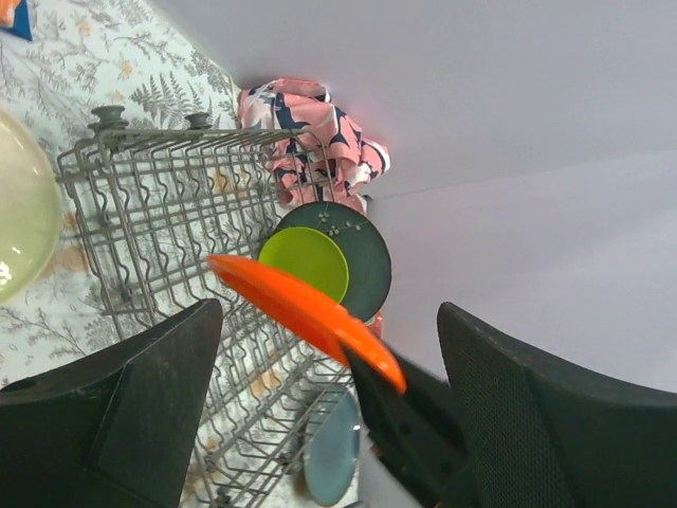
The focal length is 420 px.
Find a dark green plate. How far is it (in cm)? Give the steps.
Position in the image: (358, 238)
Edge pixels: (306, 204), (385, 297)
Size in the image = √((385 − 306)² + (297 − 204)²) = 122 px
Actual size ≈ 19.0 cm
Depth = focal length × actual size / size in the image = 420 × 19.0 / 122 = 65.4 cm
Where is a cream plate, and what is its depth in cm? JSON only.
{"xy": [29, 191], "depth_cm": 38.8}
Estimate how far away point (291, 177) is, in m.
0.745
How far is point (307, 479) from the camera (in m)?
0.703
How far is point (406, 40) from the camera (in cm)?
61.0
